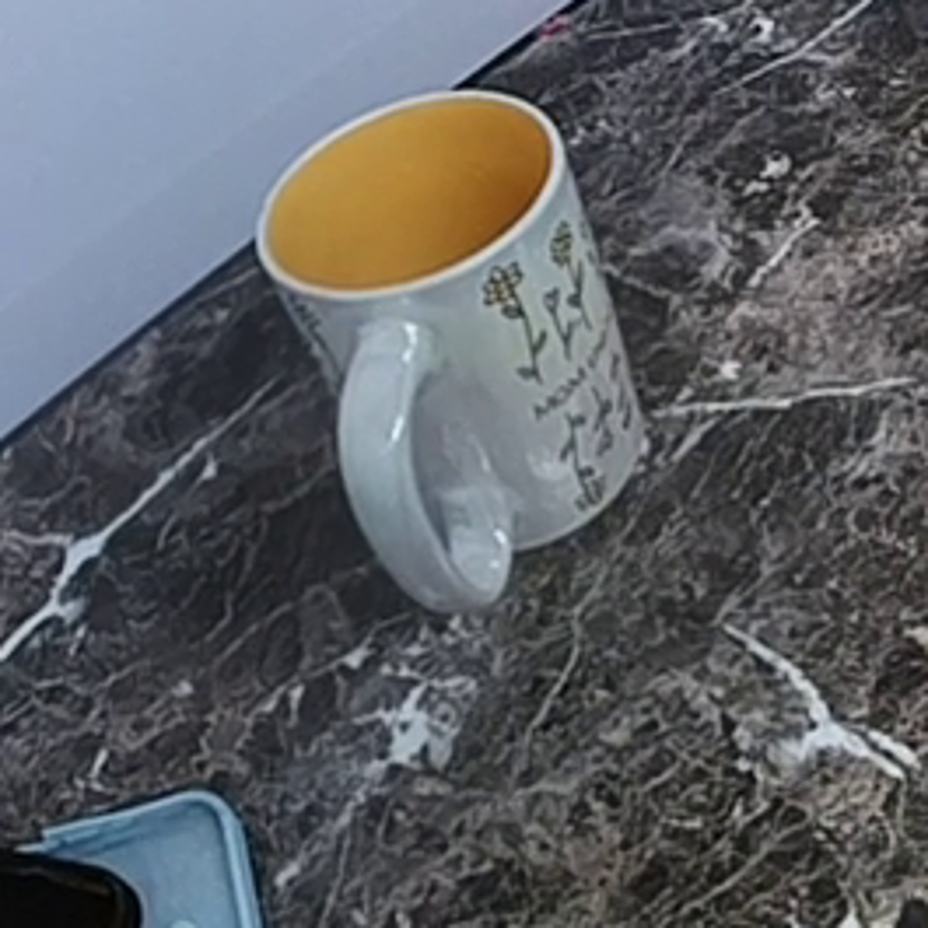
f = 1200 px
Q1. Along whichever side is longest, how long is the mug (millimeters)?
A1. 137

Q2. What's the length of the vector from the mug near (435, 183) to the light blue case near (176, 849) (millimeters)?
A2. 213

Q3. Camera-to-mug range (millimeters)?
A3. 357

